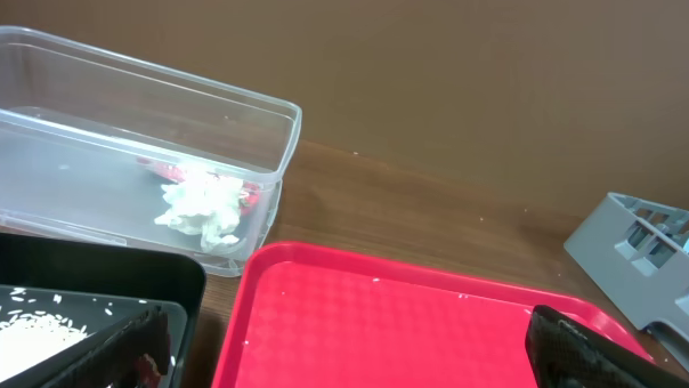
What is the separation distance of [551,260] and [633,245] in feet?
0.32

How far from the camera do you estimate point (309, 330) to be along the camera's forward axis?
296 mm

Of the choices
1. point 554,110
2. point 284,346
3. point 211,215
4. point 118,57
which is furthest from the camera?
point 554,110

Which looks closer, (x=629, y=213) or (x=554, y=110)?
(x=629, y=213)

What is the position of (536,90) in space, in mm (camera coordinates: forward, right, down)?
(559, 295, -159)

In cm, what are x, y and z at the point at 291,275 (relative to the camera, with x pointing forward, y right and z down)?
(34.2, -4.9, 7.5)

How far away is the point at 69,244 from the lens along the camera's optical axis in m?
0.25

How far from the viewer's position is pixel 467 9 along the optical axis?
50.6 centimetres

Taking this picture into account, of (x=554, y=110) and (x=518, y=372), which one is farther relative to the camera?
(x=554, y=110)

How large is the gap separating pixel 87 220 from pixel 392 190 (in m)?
0.38

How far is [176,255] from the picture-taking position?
26.9 centimetres

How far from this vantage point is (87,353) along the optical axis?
6.9 cm

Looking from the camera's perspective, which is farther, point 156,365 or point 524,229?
point 524,229

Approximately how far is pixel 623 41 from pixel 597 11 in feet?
0.21

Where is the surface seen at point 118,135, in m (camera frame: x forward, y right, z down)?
(0.451, -0.275, -0.071)

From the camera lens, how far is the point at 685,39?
514 millimetres

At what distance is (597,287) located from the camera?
1.595 ft

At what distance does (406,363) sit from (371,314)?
0.168ft

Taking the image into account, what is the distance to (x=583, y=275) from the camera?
0.50 metres

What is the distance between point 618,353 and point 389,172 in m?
0.54

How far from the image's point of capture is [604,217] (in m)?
0.51

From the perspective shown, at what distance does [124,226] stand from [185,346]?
0.407 feet

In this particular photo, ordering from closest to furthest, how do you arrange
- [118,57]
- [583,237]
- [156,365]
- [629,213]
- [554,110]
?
[156,365] → [118,57] → [629,213] → [583,237] → [554,110]
